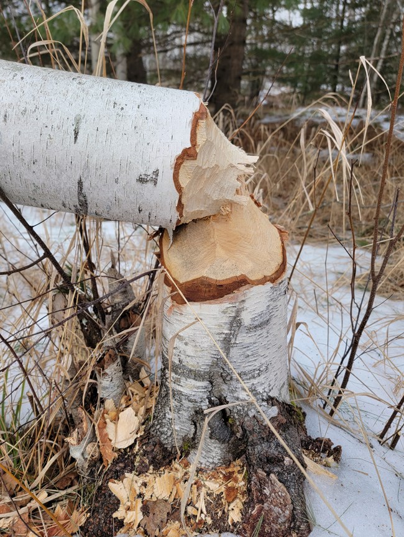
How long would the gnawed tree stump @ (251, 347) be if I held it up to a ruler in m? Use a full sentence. End to end, the gnawed tree stump @ (251, 347) spans about 0.49 meters.
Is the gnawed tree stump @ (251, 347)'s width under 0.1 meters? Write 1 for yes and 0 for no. 0
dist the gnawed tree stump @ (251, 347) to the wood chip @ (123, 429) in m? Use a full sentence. A straight line from the gnawed tree stump @ (251, 347) to the wood chip @ (123, 429) would be 0.29 meters long.
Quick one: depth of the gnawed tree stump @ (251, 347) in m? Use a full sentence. Relative to the camera, the gnawed tree stump @ (251, 347) sits at a depth of 0.76 meters.
